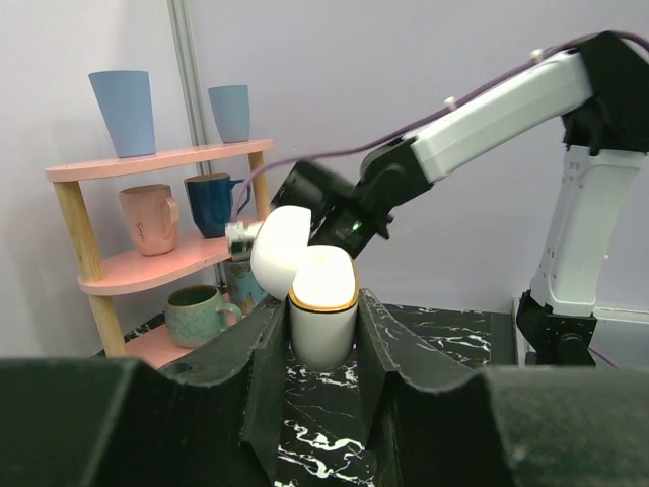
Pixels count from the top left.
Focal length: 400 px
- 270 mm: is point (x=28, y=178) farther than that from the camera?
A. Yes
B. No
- A
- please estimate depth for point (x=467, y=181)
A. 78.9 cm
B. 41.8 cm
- A
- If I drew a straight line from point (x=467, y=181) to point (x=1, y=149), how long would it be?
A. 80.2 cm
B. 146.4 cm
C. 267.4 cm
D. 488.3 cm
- A
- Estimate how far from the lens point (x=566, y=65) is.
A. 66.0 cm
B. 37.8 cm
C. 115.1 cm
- B
